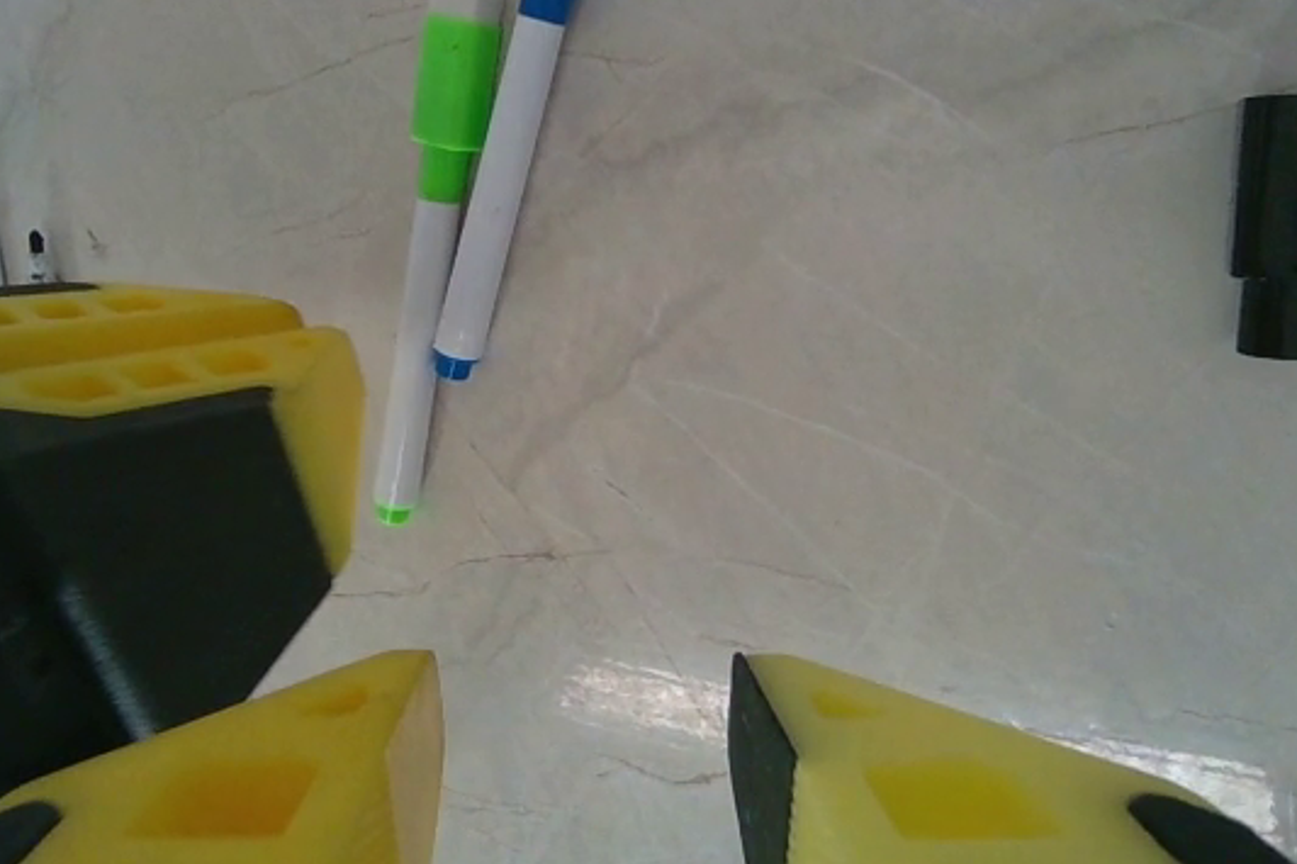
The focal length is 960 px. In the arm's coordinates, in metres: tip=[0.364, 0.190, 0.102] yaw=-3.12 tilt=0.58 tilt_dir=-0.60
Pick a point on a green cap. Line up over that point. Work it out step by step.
Green cap: pixel (463, 35)
Going straight down, the gripper lands at: (818, 480)
Error right in the image ~ -0.065 m
Error up in the image ~ 0.080 m
Image right, in the arm's axes = (cos(yaw), sin(yaw)) = (cos(-3.12), sin(-3.12)) = (-1.000, -0.022)
Image up, in the arm's axes = (-sin(yaw), cos(yaw)) = (0.022, -1.000)
Move = error right * image right + error up * image up = -0.065 * (-1.000, -0.022) + 0.080 * (0.022, -1.000) = (0.067, -0.079) m
Goal = tip + move = (0.364, 0.190) + (0.067, -0.079) = (0.431, 0.111) m
Distance to move = sqrt(0.067**2 + (-0.079)**2) = 0.104 m
Lined up already (within 0.02 m)? 0.104 >= 0.02, so no
